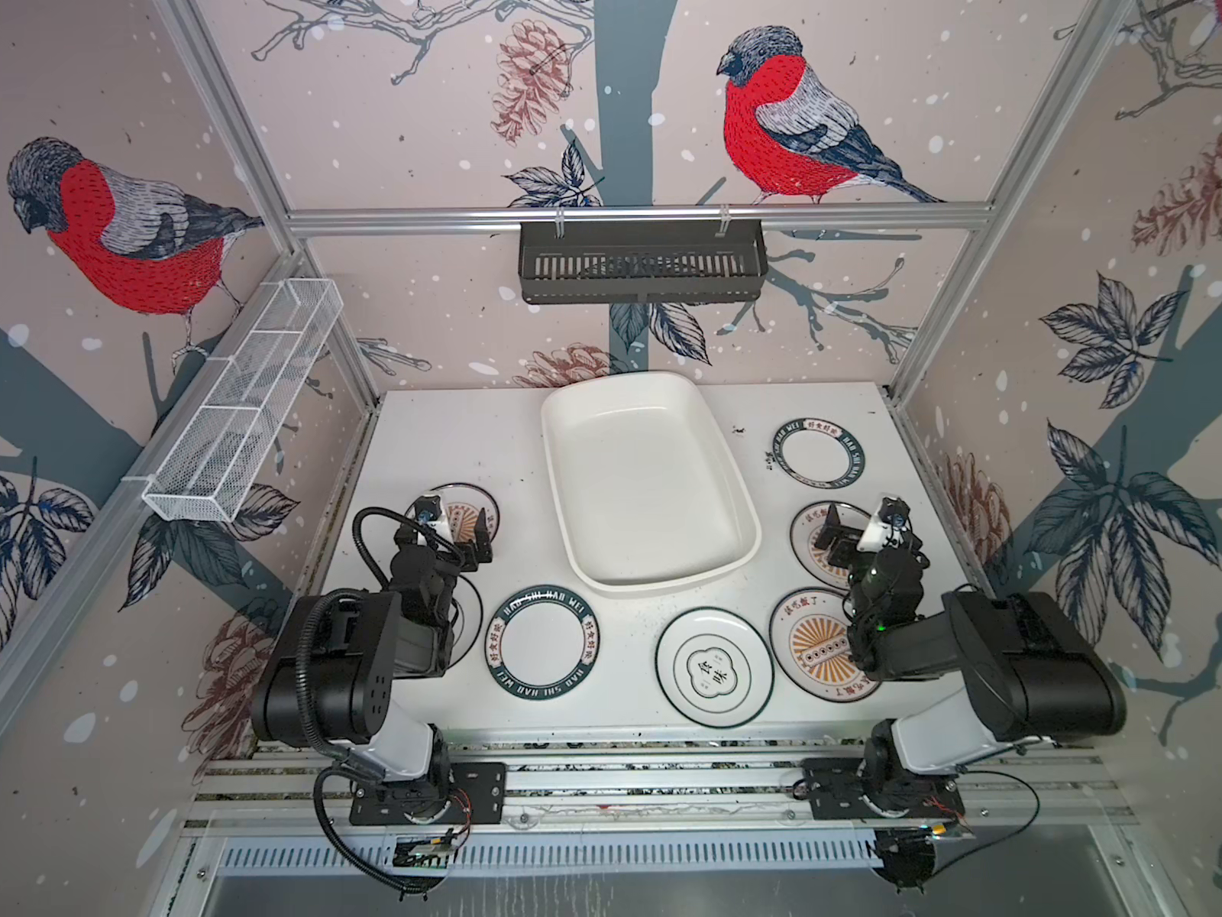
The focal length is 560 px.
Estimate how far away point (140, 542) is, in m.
0.68
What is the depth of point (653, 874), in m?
0.70
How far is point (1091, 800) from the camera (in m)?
0.74
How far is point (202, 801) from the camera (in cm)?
75.9
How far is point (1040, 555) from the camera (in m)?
0.86
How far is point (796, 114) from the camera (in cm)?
85.5
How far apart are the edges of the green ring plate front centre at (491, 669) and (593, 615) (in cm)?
17.5
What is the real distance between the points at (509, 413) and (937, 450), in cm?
90.0
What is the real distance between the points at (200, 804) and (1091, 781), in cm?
122.1
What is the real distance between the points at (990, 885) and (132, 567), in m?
1.13
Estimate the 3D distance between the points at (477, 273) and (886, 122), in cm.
72.5
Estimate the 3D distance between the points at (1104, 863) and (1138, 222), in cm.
80.4
